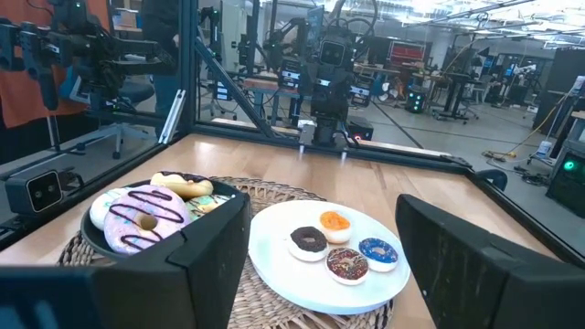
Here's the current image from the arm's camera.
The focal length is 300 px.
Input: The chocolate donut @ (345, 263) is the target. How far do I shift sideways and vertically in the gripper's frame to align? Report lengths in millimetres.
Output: Right 48 millimetres and down 169 millimetres
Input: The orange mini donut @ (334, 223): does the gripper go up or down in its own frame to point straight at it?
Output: Down
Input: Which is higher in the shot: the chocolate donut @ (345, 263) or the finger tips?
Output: The finger tips
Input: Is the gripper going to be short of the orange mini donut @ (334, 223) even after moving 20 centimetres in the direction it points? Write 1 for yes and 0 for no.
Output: 1
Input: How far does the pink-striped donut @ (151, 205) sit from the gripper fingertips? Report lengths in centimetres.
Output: About 26.1 centimetres
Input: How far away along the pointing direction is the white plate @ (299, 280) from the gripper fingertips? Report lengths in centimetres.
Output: About 15.9 centimetres
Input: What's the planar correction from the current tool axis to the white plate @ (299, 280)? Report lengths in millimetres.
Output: Left 5 millimetres and down 174 millimetres
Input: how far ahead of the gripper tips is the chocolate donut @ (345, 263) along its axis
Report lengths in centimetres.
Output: About 17.9 centimetres
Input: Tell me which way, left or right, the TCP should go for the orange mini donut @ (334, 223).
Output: Right
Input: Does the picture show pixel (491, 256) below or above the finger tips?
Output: Below
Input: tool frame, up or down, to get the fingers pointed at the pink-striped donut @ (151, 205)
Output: Down
